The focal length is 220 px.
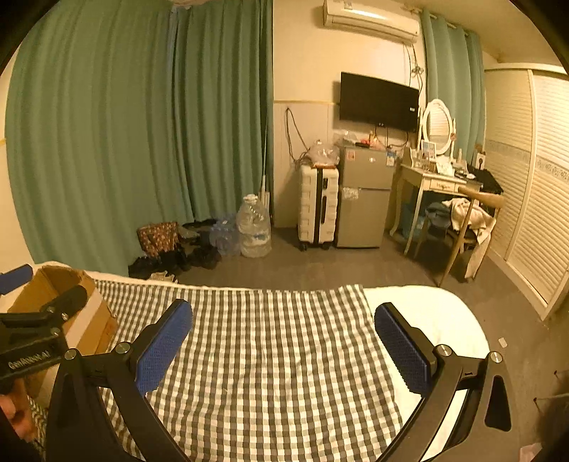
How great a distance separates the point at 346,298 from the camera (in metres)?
0.411

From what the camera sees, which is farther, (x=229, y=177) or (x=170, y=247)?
(x=229, y=177)

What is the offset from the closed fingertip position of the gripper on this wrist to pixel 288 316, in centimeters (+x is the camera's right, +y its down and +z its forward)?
(0.5, 10.8, 26.3)

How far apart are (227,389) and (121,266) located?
1.268 meters

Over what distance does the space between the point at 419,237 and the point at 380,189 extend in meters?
0.537

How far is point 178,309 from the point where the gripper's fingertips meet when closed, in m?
0.064

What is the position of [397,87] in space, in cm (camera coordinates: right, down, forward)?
(92.9, -124.4, 130.5)

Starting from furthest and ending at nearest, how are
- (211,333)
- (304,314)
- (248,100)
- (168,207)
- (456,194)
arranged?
(168,207) > (248,100) > (456,194) > (304,314) > (211,333)

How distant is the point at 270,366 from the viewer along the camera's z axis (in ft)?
0.993

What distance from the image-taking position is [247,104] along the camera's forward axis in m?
1.579

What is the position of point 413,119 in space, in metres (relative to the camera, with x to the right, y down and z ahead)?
(1.081, -1.002, 1.417)

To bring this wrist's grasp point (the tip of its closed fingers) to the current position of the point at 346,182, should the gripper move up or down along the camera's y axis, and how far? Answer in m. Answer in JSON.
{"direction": "up", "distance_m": 0.421}

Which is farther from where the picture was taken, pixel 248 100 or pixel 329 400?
pixel 248 100

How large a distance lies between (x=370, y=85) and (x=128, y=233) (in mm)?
2111

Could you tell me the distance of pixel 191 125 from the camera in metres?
1.638

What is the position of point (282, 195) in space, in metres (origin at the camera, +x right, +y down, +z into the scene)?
(-0.016, -0.378, 1.902)

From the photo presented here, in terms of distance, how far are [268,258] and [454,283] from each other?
140.5cm

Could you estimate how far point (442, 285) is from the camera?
1.216 meters

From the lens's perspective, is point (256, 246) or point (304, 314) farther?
point (256, 246)

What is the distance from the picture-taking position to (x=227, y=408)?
234 mm

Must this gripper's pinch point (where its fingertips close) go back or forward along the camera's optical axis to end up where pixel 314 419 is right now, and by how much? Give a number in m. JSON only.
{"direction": "forward", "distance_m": 0.096}

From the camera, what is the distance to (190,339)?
340 mm

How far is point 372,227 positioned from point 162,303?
1.523m

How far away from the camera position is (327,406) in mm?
241

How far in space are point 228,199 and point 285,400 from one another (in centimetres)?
190.1

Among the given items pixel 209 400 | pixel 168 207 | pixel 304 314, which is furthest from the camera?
pixel 168 207

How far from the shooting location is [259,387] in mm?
268
